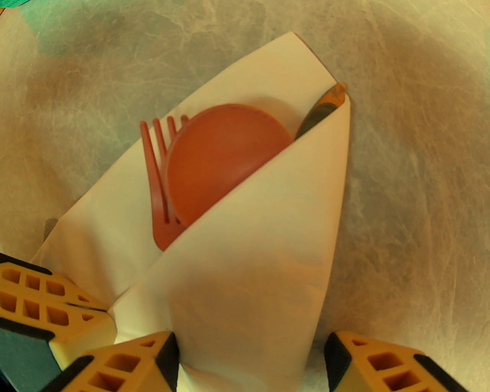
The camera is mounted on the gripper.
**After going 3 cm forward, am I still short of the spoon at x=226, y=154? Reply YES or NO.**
NO

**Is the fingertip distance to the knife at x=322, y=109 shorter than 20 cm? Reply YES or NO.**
YES

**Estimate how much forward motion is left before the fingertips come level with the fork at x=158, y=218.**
2.0 cm

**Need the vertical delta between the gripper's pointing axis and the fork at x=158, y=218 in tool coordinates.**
4.2 cm up

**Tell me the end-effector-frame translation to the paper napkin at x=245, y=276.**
0.3 cm left; 3.0 cm up; 0.4 cm forward

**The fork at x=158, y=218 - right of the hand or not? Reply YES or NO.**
NO

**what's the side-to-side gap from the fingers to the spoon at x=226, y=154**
0.9 cm left

